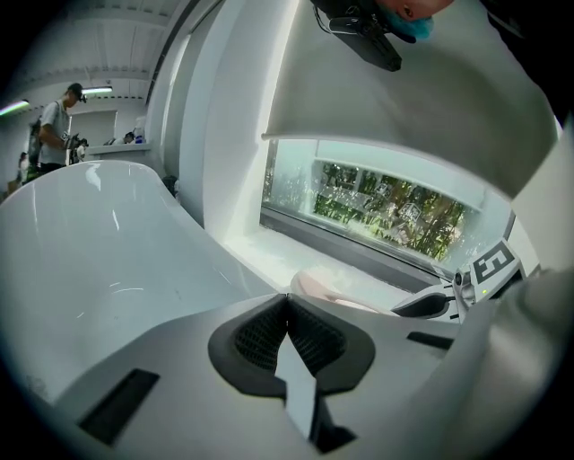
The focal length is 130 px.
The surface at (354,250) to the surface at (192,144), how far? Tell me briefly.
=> Approximately 53.4 cm.
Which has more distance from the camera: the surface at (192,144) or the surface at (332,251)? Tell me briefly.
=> I think the surface at (332,251).
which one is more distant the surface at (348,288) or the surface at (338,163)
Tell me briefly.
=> My answer is the surface at (338,163).
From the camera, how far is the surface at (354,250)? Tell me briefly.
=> Its depth is about 37.5 cm.
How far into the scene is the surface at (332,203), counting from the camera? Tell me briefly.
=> The surface at (332,203) sits about 68.0 cm away.
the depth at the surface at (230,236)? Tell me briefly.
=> Its depth is about 39.5 cm.
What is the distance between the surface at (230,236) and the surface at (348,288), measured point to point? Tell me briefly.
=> Roughly 35.8 cm.
